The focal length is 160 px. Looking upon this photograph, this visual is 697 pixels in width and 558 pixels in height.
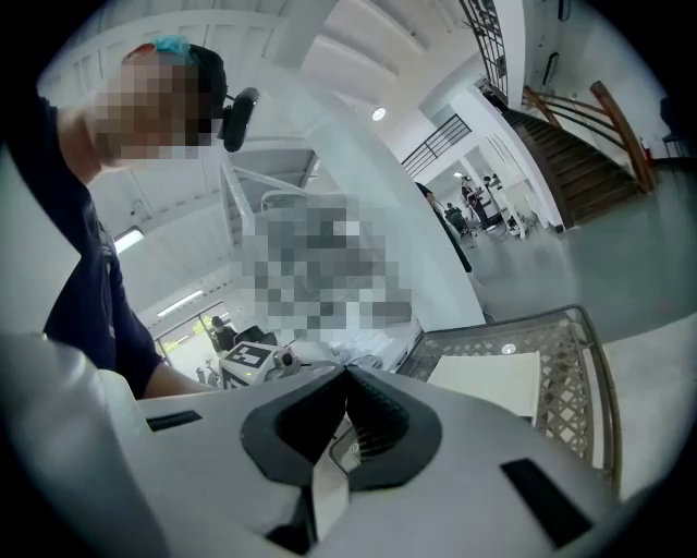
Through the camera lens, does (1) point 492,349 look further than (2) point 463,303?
No

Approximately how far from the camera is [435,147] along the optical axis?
3874 millimetres

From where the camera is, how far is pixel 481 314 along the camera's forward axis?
0.692m

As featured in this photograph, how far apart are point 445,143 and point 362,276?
18.661 ft

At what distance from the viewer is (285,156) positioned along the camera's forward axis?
766mm

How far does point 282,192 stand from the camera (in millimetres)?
742

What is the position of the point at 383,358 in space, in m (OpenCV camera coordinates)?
(0.174, 0.390, 0.772)

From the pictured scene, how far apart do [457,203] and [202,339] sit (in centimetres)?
885.4

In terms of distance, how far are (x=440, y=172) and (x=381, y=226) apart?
211.02 inches

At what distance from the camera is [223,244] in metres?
2.552

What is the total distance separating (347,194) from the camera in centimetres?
68.7

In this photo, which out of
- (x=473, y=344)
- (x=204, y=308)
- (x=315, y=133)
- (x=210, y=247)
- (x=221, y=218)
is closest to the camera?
(x=473, y=344)

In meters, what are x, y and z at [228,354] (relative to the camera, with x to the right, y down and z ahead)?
(-0.168, 0.103, 0.186)

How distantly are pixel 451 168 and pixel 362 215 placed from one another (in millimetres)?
5488

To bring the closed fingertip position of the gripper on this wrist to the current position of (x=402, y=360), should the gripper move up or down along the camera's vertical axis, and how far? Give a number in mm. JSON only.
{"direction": "down", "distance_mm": 310}

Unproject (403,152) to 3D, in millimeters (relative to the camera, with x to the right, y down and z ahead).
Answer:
(1812, -4286, 4538)

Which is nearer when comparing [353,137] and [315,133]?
[353,137]

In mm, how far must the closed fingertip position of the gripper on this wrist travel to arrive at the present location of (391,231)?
610

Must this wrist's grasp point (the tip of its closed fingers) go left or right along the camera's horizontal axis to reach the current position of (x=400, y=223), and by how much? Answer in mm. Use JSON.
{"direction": "right", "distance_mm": 202}

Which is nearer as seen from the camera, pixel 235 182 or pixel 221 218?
pixel 235 182

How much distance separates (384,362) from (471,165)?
5.726 meters

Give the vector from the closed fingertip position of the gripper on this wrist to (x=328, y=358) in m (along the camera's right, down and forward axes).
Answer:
(-0.063, 0.207, 0.411)

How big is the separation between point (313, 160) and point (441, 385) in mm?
1246

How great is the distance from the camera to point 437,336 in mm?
629

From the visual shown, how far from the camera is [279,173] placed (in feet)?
2.866

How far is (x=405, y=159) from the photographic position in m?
4.577

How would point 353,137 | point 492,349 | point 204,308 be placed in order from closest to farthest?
point 492,349
point 353,137
point 204,308
